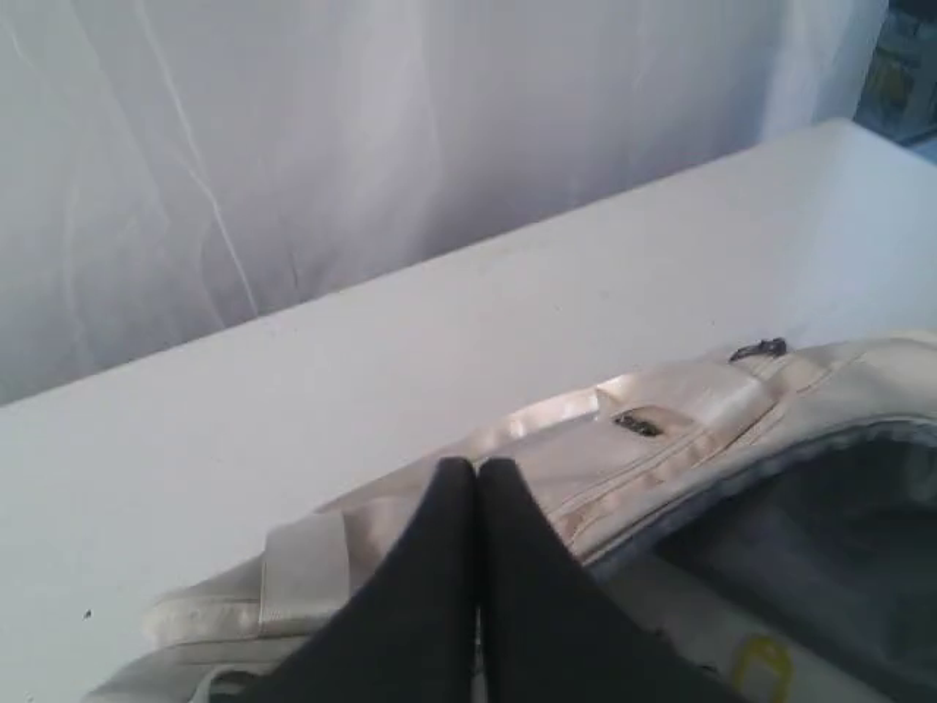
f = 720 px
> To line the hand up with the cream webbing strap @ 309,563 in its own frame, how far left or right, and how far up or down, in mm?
Left by 84 millimetres / down by 181 millimetres.
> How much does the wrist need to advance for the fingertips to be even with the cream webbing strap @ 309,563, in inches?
Approximately 8.3 inches.
